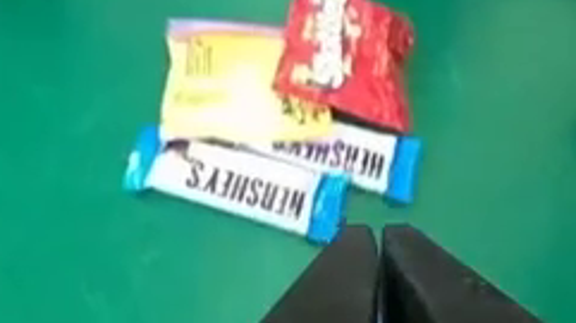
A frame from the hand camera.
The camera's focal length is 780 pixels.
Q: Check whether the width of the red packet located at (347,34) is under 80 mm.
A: Yep
